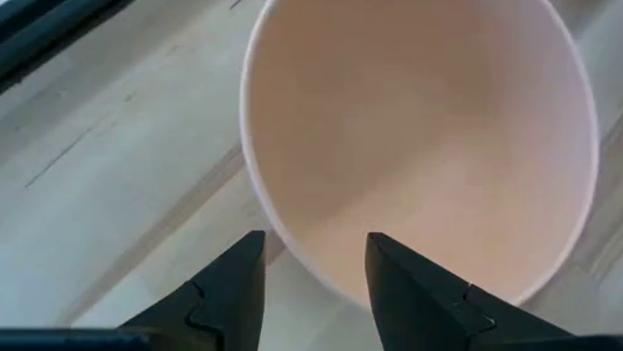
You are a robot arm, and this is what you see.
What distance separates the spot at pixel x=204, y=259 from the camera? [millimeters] 193 millimeters
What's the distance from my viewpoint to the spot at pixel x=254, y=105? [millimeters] 141 millimeters
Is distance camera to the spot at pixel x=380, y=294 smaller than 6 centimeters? no
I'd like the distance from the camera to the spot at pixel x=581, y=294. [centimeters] 26.3 centimeters
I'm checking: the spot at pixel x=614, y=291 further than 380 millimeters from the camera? no
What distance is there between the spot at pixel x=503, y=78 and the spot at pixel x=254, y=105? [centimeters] 12.6 centimeters
